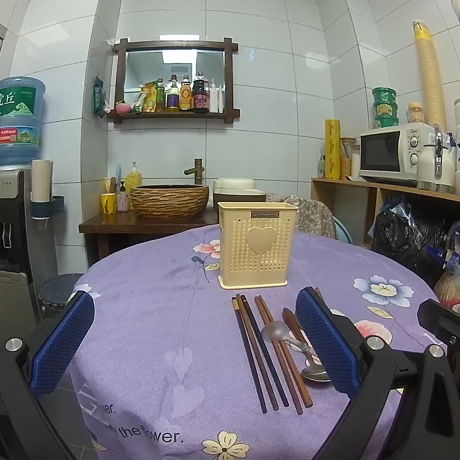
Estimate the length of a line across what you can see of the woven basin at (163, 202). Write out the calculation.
True size ≈ 14.5 cm
Edges: (169, 185), (169, 218)
Size in the image = 218 - 185 = 33 px
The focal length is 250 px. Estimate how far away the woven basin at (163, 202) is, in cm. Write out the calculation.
Distance = focal length · true size / size in the image = 250 · 14.5 / 33 = 109.8 cm
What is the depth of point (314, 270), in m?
0.519
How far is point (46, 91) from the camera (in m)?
0.951
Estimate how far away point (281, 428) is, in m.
0.159
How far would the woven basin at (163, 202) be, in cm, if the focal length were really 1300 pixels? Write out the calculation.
Distance = focal length · true size / size in the image = 1300 · 14.5 / 33 = 571.2 cm
